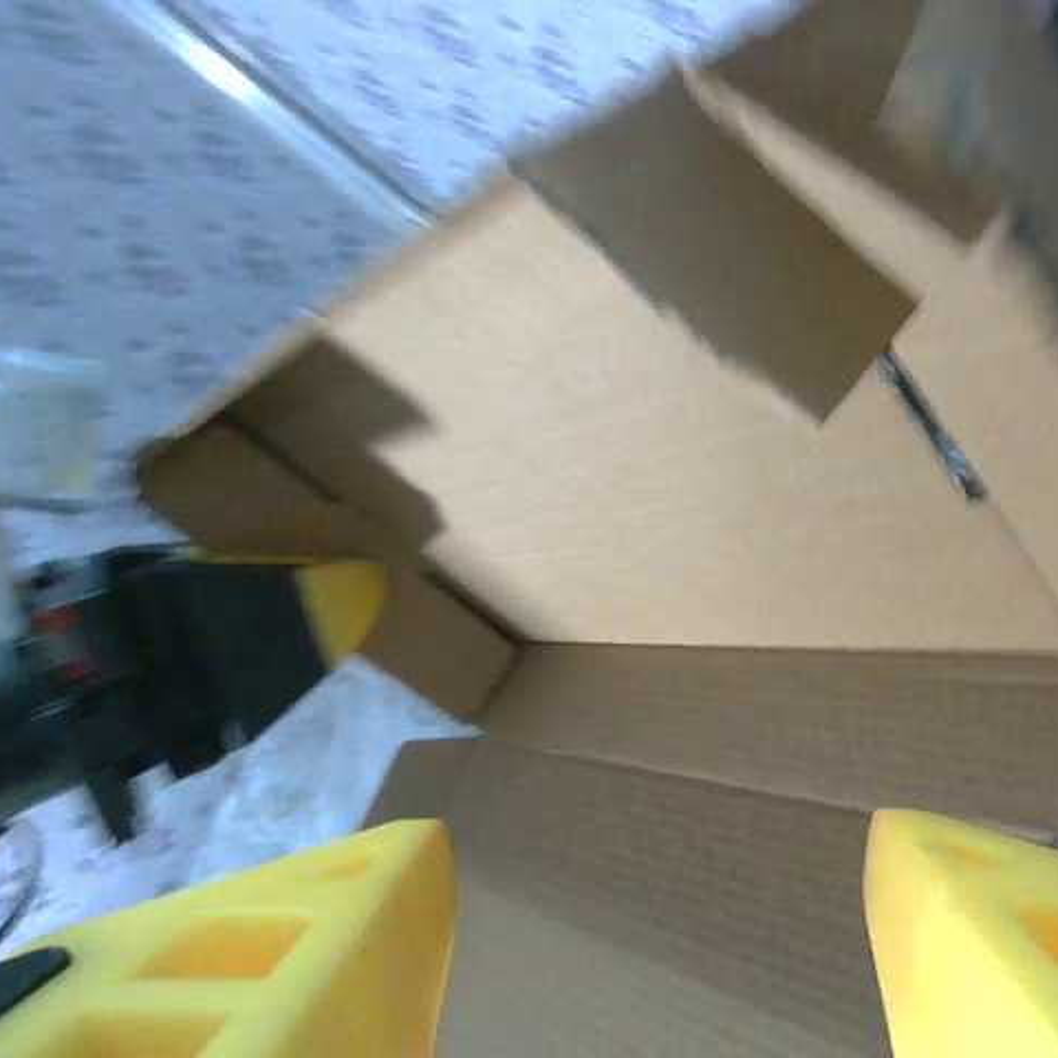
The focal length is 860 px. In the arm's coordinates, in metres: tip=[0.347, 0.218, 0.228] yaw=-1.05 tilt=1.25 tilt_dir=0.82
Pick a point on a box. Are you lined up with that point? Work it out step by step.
Box: at (724, 452)
Going straight down, the gripper lands at: (1037, 998)
Offset right in the image ≈ -0.009 m
Offset up in the image ≈ 0.091 m
Image right, in the arm's axes = (cos(yaw), sin(yaw)) = (cos(-1.05), sin(-1.05)) = (0.498, -0.867)
Image up, in the arm's axes = (-sin(yaw), cos(yaw)) = (0.867, 0.498)
Move = offset right × image right + offset up × image up = -0.009 × (0.498, -0.867) + 0.091 × (0.867, 0.498) = (0.074, 0.053) m
Goal = tip + move = (0.347, 0.218) + (0.074, 0.053) = (0.421, 0.271) m
Distance to move = √(0.074² + 0.053²) = 0.091 m
Lined up (within 0.02 m)? 0.091 ≥ 0.02, so no
